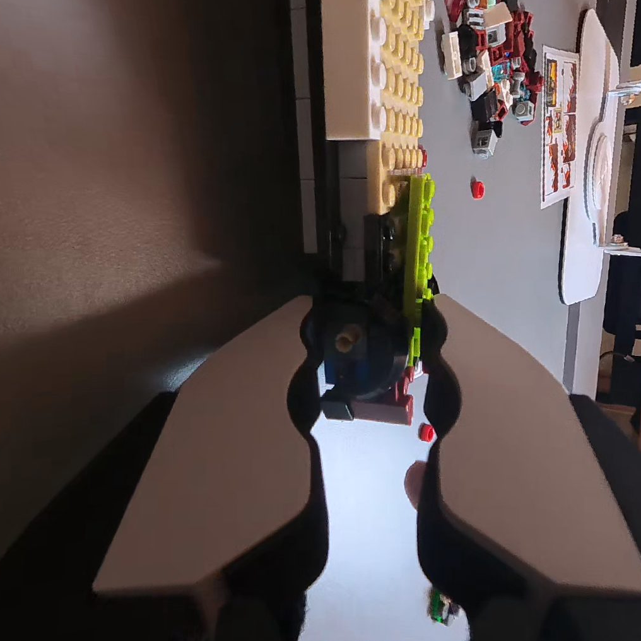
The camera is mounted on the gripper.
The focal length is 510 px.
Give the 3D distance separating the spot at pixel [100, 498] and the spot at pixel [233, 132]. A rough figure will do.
approximately 9 cm
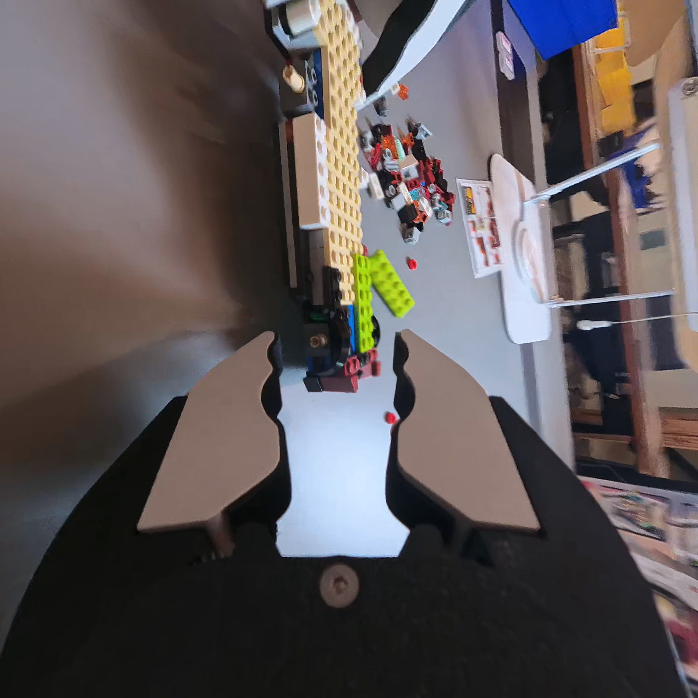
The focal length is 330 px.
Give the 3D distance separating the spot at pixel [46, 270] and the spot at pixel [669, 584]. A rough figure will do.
approximately 60 cm
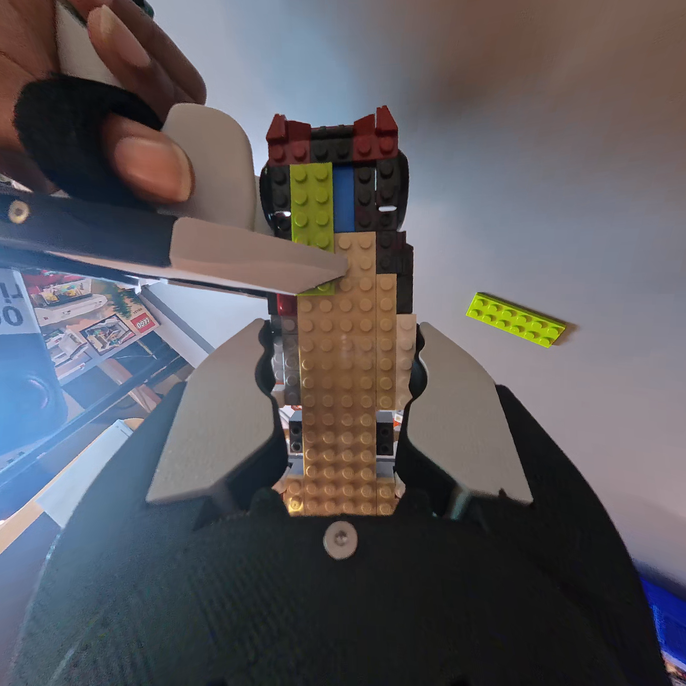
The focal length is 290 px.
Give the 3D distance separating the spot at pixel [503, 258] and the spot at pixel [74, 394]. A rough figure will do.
approximately 274 cm
